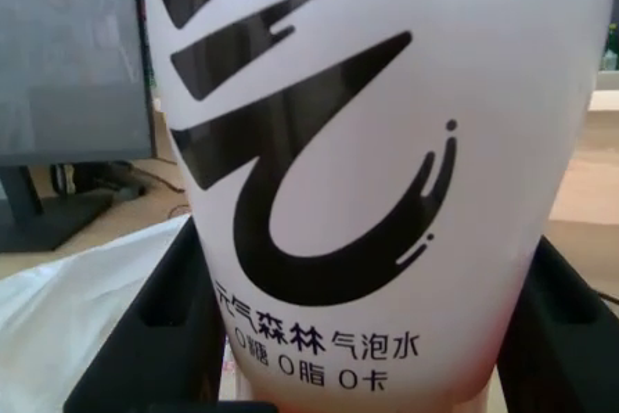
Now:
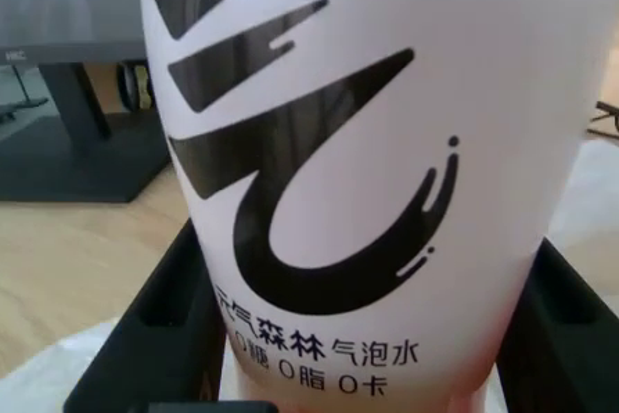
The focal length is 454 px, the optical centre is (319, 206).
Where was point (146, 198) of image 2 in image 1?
[65, 249]
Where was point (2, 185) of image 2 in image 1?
out of view
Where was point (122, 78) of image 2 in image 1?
[54, 173]
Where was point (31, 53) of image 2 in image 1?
out of view
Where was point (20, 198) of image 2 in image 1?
out of view
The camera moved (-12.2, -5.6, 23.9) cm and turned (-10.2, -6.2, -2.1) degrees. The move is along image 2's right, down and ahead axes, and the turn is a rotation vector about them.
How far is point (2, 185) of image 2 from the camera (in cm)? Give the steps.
Same point in image 1: out of view, so can't triangulate
Estimated depth ≈ 40.9 cm
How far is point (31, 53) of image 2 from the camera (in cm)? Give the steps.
Same point in image 1: out of view, so can't triangulate
Estimated depth ≈ 35.4 cm
